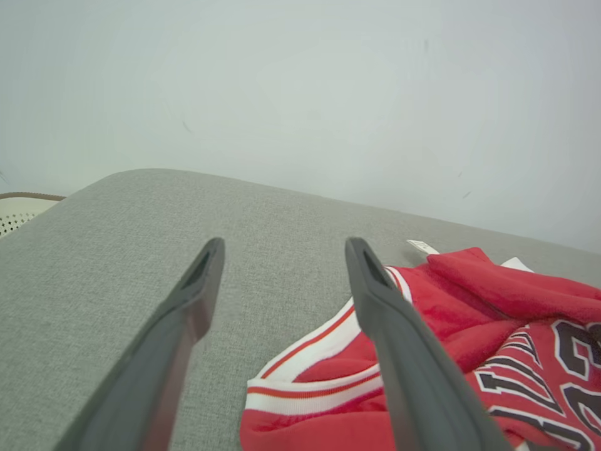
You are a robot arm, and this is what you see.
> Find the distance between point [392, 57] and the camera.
Point [392, 57] sits about 20 inches away.
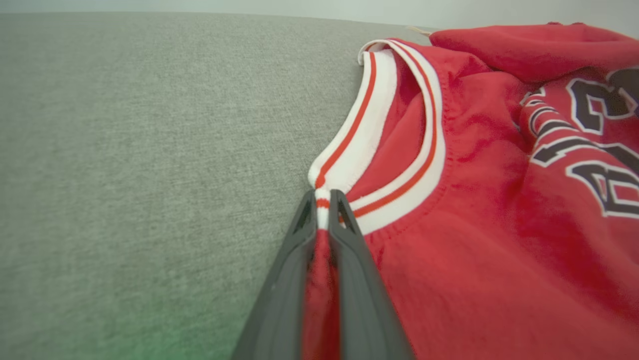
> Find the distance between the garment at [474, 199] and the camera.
The garment at [474, 199] sits about 4 inches away.
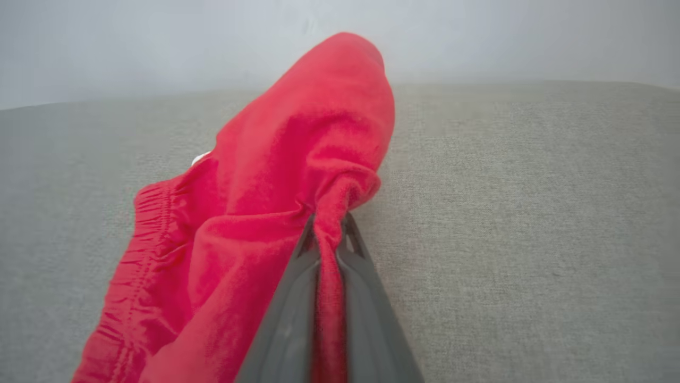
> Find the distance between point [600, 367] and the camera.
Point [600, 367] sits about 4 inches away.
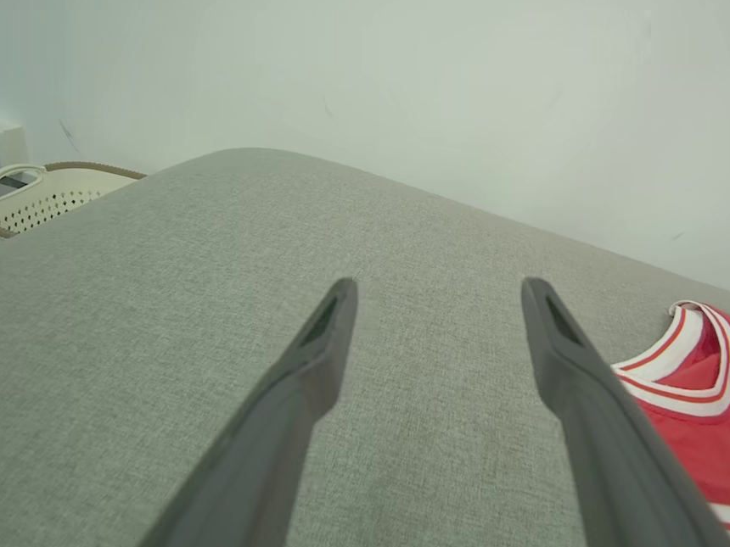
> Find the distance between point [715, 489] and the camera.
Point [715, 489] sits about 7 inches away.
